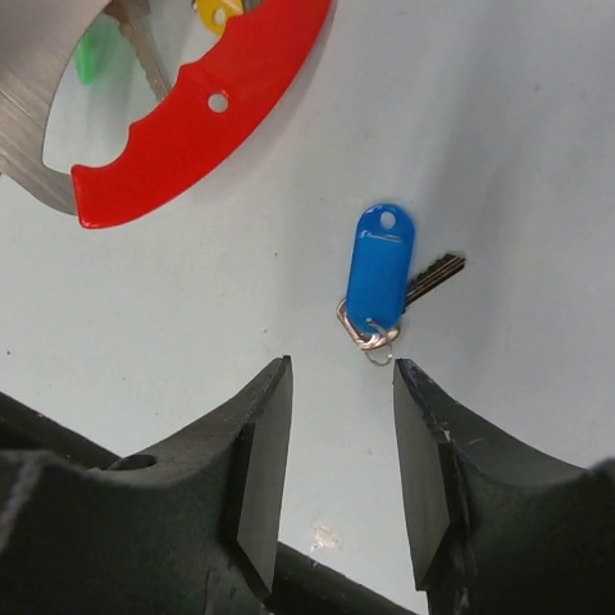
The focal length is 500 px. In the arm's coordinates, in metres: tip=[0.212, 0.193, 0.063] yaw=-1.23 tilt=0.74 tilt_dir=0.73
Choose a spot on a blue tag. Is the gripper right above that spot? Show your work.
Blue tag: pixel (385, 233)
Going straight down, the gripper lands at: (383, 329)
Gap right in the picture: about 0.000 m
Gap up in the picture: about 0.036 m
Picture right, in the arm's axes = (cos(yaw), sin(yaw)) = (cos(-1.23), sin(-1.23)) = (0.334, -0.942)
Picture up, in the arm's axes = (-sin(yaw), cos(yaw)) = (0.942, 0.334)
Move = gap right * picture right + gap up * picture up = 0.000 * (0.334, -0.942) + 0.036 * (0.942, 0.334) = (0.034, 0.012) m
New position = tip + move = (0.212, 0.193) + (0.034, 0.012) = (0.246, 0.205) m
Length of the move = sqrt(0.034^2 + 0.012^2) = 0.036 m
Lined up (within 0.02 m)? 0.036 >= 0.02, so no
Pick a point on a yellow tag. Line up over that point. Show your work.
Yellow tag: pixel (210, 19)
Going straight down, the gripper lands at: (383, 329)
Gap right in the picture: about -0.065 m
Gap up in the picture: about 0.115 m
Picture right, in the arm's axes = (cos(yaw), sin(yaw)) = (cos(-1.23), sin(-1.23)) = (0.334, -0.942)
Picture up, in the arm's axes = (-sin(yaw), cos(yaw)) = (0.942, 0.334)
Move = gap right * picture right + gap up * picture up = -0.065 * (0.334, -0.942) + 0.115 * (0.942, 0.334) = (0.087, 0.100) m
New position = tip + move = (0.212, 0.193) + (0.087, 0.100) = (0.299, 0.293) m
Length of the move = sqrt(0.087^2 + 0.100^2) = 0.133 m
Already lined up (within 0.02 m)? 0.133 >= 0.02, so no
